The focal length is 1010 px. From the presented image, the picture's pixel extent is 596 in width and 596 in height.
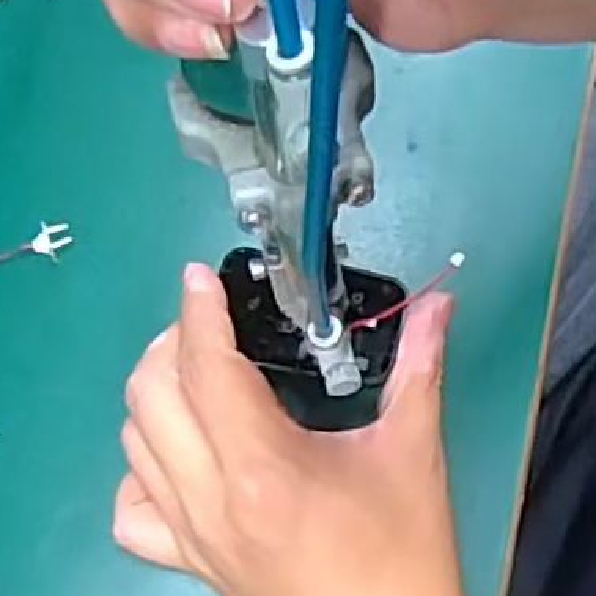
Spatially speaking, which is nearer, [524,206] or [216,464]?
[216,464]

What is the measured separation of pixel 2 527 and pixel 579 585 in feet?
0.752

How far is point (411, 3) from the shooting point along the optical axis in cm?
20.5

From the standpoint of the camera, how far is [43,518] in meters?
0.378

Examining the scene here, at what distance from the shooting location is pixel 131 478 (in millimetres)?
360

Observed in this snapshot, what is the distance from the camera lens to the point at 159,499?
354 mm

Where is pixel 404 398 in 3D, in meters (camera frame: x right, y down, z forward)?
(0.036, 0.035, 0.345)

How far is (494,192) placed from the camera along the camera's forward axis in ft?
1.368

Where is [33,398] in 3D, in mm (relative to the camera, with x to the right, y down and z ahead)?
(-105, 40, 393)

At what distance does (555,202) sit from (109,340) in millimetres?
188

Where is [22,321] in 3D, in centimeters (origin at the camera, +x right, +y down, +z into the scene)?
(-11.1, 1.0, 40.1)

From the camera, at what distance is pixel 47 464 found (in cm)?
38.5

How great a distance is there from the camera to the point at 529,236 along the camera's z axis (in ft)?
1.362

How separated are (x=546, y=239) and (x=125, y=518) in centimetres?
20.1

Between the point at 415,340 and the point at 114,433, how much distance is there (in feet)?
0.414

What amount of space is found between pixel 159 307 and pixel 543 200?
0.161 m

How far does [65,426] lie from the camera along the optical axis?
1.282 ft

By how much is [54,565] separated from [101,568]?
1.8 centimetres

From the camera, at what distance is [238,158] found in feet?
0.720
